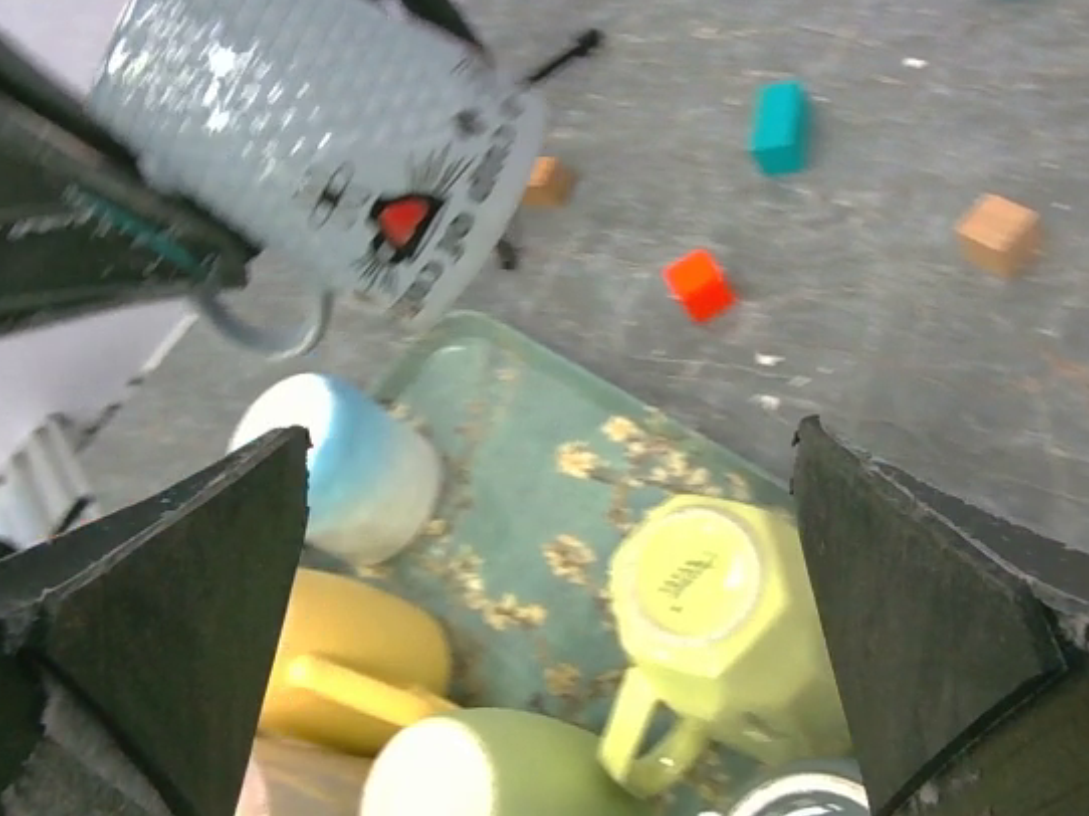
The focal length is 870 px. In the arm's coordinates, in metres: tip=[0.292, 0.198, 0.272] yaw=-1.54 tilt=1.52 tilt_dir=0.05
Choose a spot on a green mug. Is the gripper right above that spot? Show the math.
Green mug: pixel (489, 764)
Where the gripper would land: (873, 735)
Offset right in the picture ~ -0.110 m
Offset up in the picture ~ -0.017 m
Picture right, in the arm's axes = (cos(yaw), sin(yaw)) = (cos(-1.54), sin(-1.54)) = (0.031, -1.000)
Picture up, in the arm's axes = (-sin(yaw), cos(yaw)) = (1.000, 0.031)
Move = offset right * picture right + offset up * picture up = -0.110 * (0.031, -1.000) + (-0.017) * (1.000, 0.031) = (-0.020, 0.109) m
Target = tip + move = (0.292, 0.198) + (-0.020, 0.109) = (0.272, 0.307) m
Length of the move = sqrt((-0.020)**2 + 0.109**2) = 0.111 m
Lined up (within 0.02 m)? 0.111 >= 0.02, so no
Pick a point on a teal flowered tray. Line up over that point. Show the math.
Teal flowered tray: pixel (571, 457)
Where the gripper would land: (873, 735)
Offset right in the picture ~ -0.128 m
Offset up in the picture ~ 0.154 m
Picture right, in the arm's axes = (cos(yaw), sin(yaw)) = (cos(-1.54), sin(-1.54)) = (0.031, -1.000)
Picture up, in the arm's axes = (-sin(yaw), cos(yaw)) = (1.000, 0.031)
Move = offset right * picture right + offset up * picture up = -0.128 * (0.031, -1.000) + 0.154 * (1.000, 0.031) = (0.150, 0.133) m
Target = tip + move = (0.292, 0.198) + (0.150, 0.133) = (0.442, 0.331) m
Length of the move = sqrt(0.150**2 + 0.133**2) = 0.200 m
Lined up already (within 0.02 m)? 0.200 >= 0.02, so no
